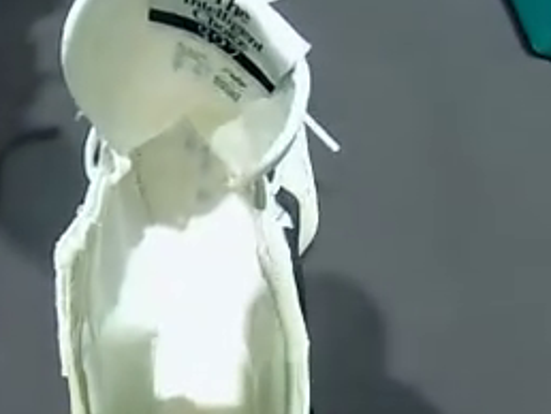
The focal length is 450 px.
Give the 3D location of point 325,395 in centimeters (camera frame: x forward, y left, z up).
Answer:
(21.5, -2.7, -9.5)

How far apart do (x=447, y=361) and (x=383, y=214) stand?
3.57 inches

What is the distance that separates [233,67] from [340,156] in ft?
0.56

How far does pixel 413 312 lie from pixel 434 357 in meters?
0.03

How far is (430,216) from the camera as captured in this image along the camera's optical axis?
10.14 inches

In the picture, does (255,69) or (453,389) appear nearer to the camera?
(255,69)

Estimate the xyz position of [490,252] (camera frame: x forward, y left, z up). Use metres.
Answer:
(0.253, -0.131, -0.024)

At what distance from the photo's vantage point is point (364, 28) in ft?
1.01

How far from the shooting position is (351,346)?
0.23 meters

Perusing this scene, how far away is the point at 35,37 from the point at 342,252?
10.45 inches

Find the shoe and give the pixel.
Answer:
(193,346)

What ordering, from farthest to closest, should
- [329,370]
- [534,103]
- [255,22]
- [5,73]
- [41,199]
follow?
[534,103] > [5,73] > [41,199] > [329,370] > [255,22]

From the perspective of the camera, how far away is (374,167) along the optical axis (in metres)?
0.27

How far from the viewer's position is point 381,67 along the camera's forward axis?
0.29 meters

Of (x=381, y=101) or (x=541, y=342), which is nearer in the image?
(x=541, y=342)

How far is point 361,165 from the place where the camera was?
26.5 cm

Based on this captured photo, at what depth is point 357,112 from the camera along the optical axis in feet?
0.92

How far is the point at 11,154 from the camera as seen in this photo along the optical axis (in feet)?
0.82
